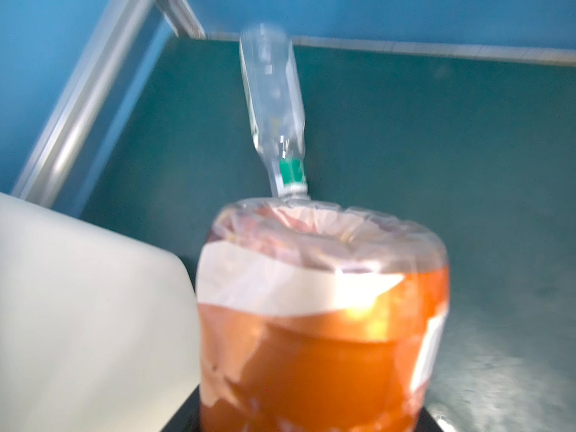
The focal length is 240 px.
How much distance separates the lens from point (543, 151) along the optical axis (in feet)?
0.750

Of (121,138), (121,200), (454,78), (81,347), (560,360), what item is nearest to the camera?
(81,347)

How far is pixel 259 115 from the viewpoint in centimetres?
26.6

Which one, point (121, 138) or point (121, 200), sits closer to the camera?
point (121, 200)

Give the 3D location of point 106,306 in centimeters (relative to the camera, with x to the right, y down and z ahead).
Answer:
(-13.5, 6.4, 18.0)

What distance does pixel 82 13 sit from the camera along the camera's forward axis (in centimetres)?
36.5

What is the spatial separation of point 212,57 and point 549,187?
0.460m

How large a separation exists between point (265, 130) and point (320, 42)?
18.1cm

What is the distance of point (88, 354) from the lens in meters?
0.152

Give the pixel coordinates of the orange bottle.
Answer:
(322,336)

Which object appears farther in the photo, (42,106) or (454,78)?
(42,106)

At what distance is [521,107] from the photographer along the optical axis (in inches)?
9.74

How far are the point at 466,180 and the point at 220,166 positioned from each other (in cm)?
29.4

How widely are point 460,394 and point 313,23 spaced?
1.455 ft

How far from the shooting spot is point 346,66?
0.327 meters

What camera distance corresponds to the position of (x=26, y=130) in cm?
34.0

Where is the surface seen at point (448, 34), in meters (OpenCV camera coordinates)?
(0.187, -0.196, 0.290)

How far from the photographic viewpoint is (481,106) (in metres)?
0.260
